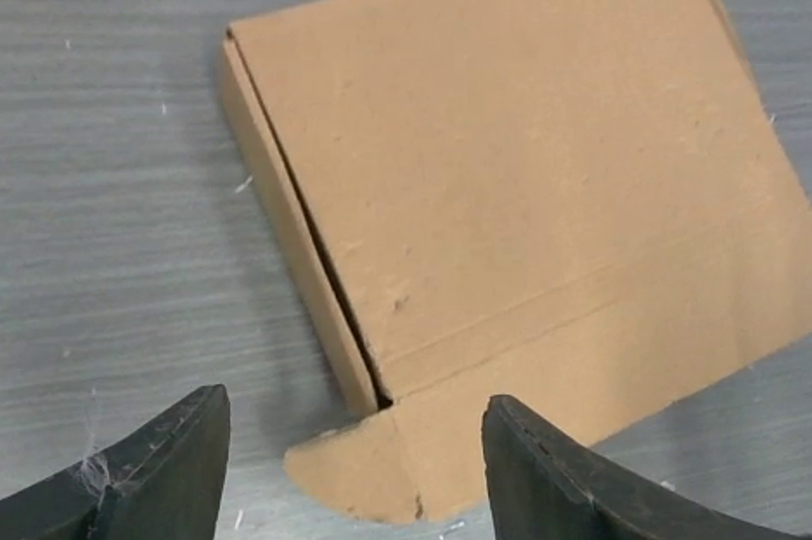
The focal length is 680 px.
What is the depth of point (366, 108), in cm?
30.3
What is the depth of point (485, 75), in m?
0.320
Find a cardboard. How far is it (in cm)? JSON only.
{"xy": [528, 187], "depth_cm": 31.6}
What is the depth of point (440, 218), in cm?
30.4
